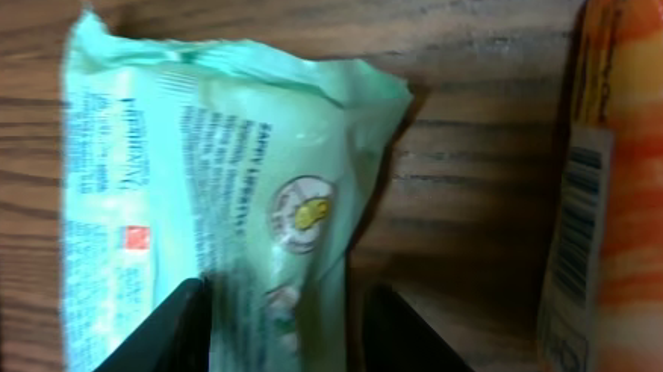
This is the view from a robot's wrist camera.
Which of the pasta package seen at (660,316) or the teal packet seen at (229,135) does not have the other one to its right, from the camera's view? the pasta package
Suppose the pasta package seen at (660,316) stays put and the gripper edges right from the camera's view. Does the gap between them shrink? yes
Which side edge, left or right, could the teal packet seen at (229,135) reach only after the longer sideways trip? right
